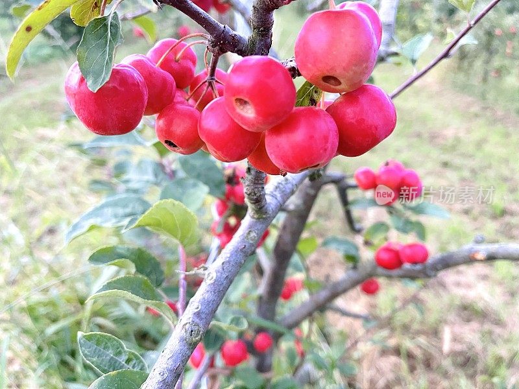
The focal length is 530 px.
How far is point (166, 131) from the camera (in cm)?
22.7
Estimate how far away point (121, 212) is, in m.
0.386
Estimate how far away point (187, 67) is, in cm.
24.9
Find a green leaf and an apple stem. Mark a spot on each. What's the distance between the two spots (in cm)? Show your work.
Green leaf: at (134, 293), depth ~ 26.6 cm
Apple stem: at (178, 43), depth ~ 23.9 cm
Difference across the image ~ 12.2 cm
Depth difference = 26.6 - 23.9 = 2.7 cm
Total distance = sqrt(difference across the image**2 + depth difference**2) = sqrt(12.2**2 + 2.7**2) = 12.5 cm
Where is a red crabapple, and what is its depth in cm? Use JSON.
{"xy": [336, 50], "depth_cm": 19.0}
